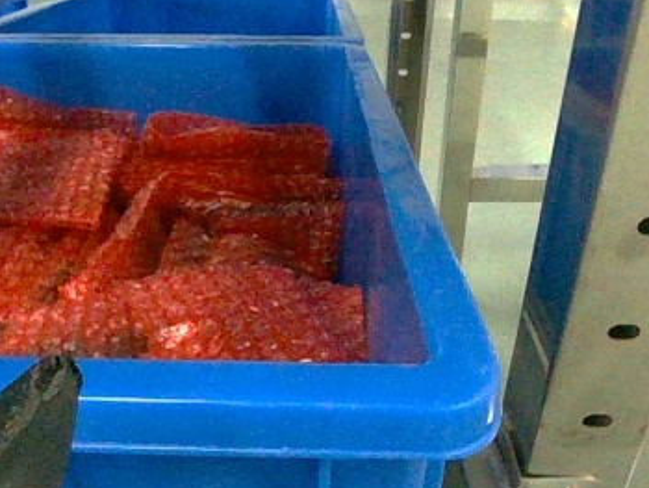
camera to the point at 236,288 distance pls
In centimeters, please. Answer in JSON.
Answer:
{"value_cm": 34.1}
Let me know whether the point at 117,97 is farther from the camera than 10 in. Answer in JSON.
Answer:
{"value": true}
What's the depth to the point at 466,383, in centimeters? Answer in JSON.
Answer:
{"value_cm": 17.7}
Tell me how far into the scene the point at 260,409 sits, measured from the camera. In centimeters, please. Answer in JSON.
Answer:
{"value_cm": 16.8}
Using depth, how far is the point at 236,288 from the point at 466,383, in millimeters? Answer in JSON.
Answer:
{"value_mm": 180}
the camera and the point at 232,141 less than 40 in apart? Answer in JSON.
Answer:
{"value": true}
